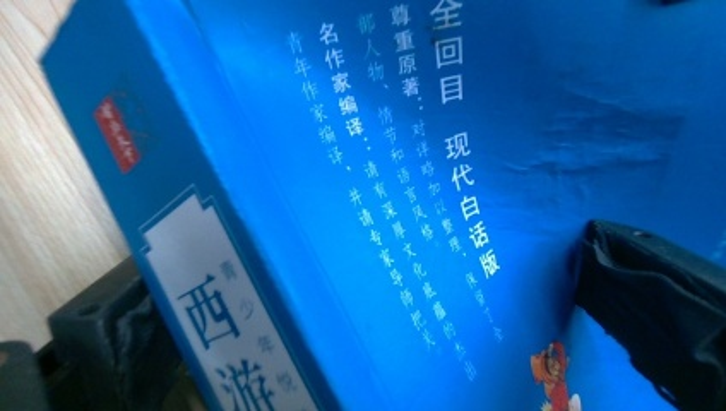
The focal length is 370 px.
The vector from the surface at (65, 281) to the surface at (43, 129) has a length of 5.1cm.
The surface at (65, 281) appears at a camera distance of 9.5cm.
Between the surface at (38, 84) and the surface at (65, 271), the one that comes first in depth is the surface at (65, 271).
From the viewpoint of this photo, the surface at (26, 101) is 11.5cm away.
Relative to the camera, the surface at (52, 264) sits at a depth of 9.5cm.
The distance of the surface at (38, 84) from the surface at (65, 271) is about 6.7cm.
